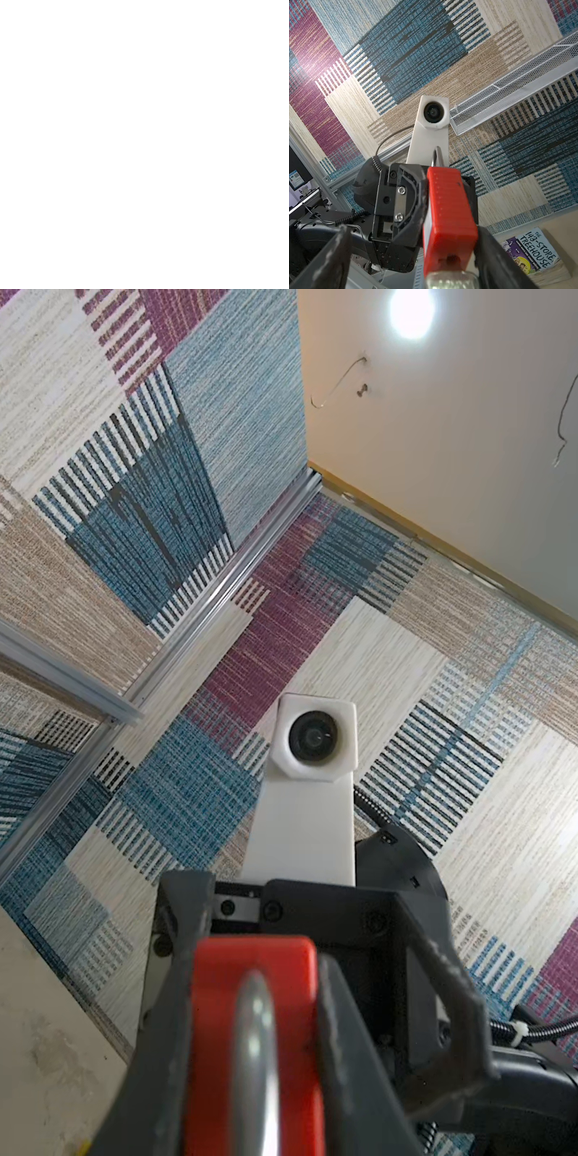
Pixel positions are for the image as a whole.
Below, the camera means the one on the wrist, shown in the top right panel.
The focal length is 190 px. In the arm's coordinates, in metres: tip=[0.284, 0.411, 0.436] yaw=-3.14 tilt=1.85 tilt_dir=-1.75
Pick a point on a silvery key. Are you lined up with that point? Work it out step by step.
Silvery key: pixel (449, 285)
Going straight down, the gripper lands at: (428, 265)
Error right in the image ≈ 0.007 m
Error up in the image ≈ -0.010 m
Image right, in the arm's axes = (cos(yaw), sin(yaw)) = (cos(-3.14), sin(-3.14)) = (-1.000, -0.002)
Image up, in the arm's axes = (-sin(yaw), cos(yaw)) = (0.002, -1.000)
Move = error right × image right + error up × image up = 0.007 × (-1.000, -0.002) + (-0.010) × (0.002, -1.000) = (-0.007, 0.010) m
New position = tip + move = (0.284, 0.411) + (-0.007, 0.010) = (0.277, 0.421) m
Length of the move = √((-0.007)² + 0.010²) = 0.012 m
Lined up (within 0.02 m)? 0.012 < 0.02, so yes
